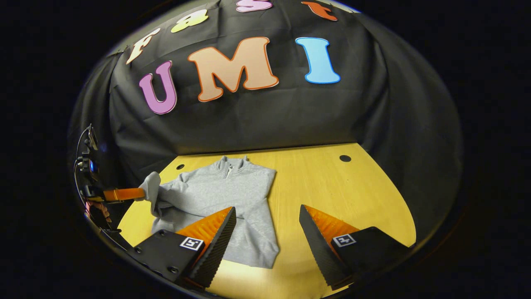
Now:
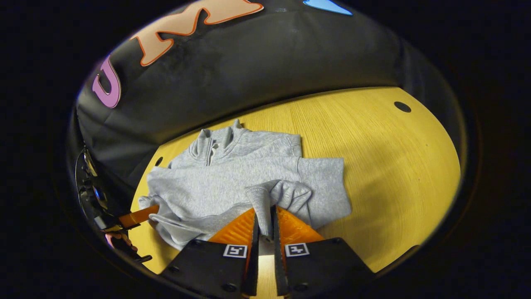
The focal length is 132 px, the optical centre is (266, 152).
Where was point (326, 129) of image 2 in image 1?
[289, 168]
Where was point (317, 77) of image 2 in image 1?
[296, 138]
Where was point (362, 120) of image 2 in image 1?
[311, 166]
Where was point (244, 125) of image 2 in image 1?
[249, 159]
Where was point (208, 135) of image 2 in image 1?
[226, 160]
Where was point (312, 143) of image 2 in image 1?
[281, 175]
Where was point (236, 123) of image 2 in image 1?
[245, 157]
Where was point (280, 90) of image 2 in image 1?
[273, 143]
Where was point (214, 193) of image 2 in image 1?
[229, 187]
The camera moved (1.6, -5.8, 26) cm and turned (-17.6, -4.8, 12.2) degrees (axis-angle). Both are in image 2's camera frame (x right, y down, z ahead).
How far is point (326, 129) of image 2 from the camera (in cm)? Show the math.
Same point in image 1: (289, 168)
Lens distortion: too large to triangulate
Estimated depth ≈ 23.1 cm
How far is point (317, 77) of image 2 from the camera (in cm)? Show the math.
Same point in image 1: (296, 138)
Lens distortion: too large to triangulate
Estimated depth ≈ 27.7 cm
